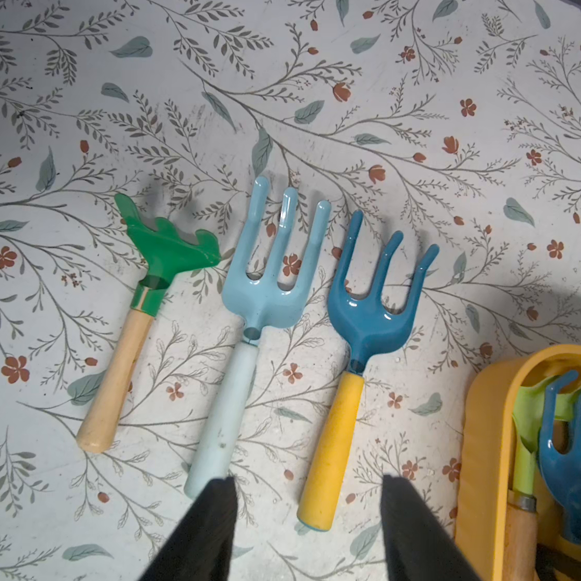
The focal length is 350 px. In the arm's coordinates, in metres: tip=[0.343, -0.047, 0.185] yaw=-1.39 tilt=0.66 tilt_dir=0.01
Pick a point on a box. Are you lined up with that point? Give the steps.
Box: pixel (485, 417)
Going straight down, the gripper lands at: (273, 413)
Gap right in the picture ≈ 0.147 m
Gap up in the picture ≈ -0.001 m
Picture right, in the arm's axes = (cos(yaw), sin(yaw)) = (cos(-1.39), sin(-1.39)) = (0.180, -0.984)
Picture up, in the arm's axes = (-sin(yaw), cos(yaw)) = (0.984, 0.180)
Move = gap right × picture right + gap up × picture up = 0.147 × (0.180, -0.984) + (-0.001) × (0.984, 0.180) = (0.025, -0.145) m
Goal = tip + move = (0.343, -0.047) + (0.025, -0.145) = (0.368, -0.192) m
Length of the move = √(0.025² + (-0.145)²) = 0.147 m
Lined up (within 0.02 m)? 0.147 ≥ 0.02, so no
